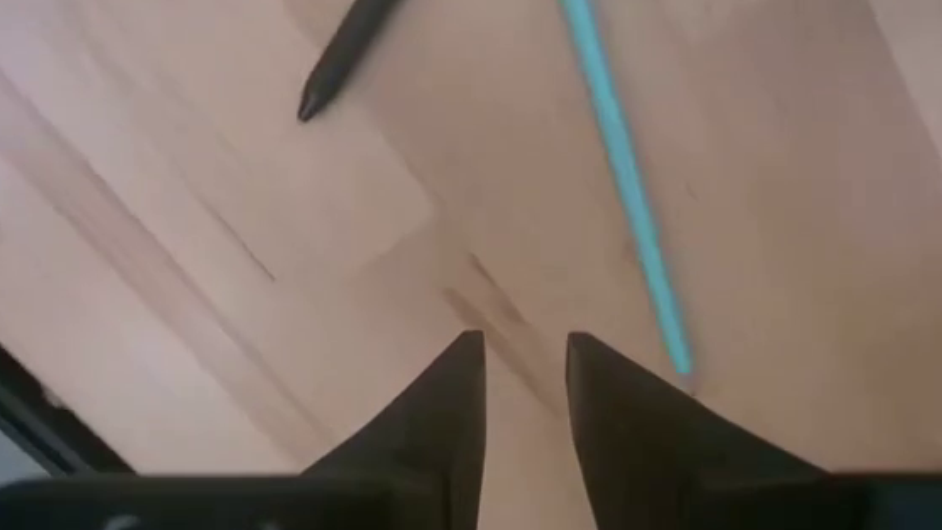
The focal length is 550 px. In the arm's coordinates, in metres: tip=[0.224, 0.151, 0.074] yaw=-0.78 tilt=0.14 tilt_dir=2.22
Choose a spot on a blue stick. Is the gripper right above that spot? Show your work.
Blue stick: pixel (624, 149)
Spot straight below the gripper: (547, 236)
Error right in the image ≈ 0.023 m
Error up in the image ≈ 0.030 m
Image right, in the arm's axes = (cos(yaw), sin(yaw)) = (cos(-0.78), sin(-0.78)) = (0.711, -0.703)
Image up, in the arm's axes = (-sin(yaw), cos(yaw)) = (0.703, 0.711)
Move = error right · image right + error up · image up = 0.023 · (0.711, -0.703) + 0.030 · (0.703, 0.711) = (0.037, 0.005) m
Target = tip + move = (0.224, 0.151) + (0.037, 0.005) = (0.261, 0.156) m
Distance to move = √(0.037² + 0.005²) = 0.037 m
Lined up (within 0.02 m)? 0.037 ≥ 0.02, so no
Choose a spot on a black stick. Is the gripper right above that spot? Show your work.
Black stick: pixel (351, 48)
Spot straight below the gripper: (547, 236)
Error right in the image ≈ -0.061 m
Error up in the image ≈ 0.059 m
Image right, in the arm's axes = (cos(yaw), sin(yaw)) = (cos(-0.78), sin(-0.78)) = (0.711, -0.703)
Image up, in the arm's axes = (-sin(yaw), cos(yaw)) = (0.703, 0.711)
Move = error right · image right + error up · image up = -0.061 · (0.711, -0.703) + 0.059 · (0.703, 0.711) = (-0.002, 0.085) m
Target = tip + move = (0.224, 0.151) + (-0.002, 0.085) = (0.222, 0.236) m
Distance to move = √((-0.002)² + 0.085²) = 0.085 m
Lined up (within 0.02 m)? 0.085 ≥ 0.02, so no
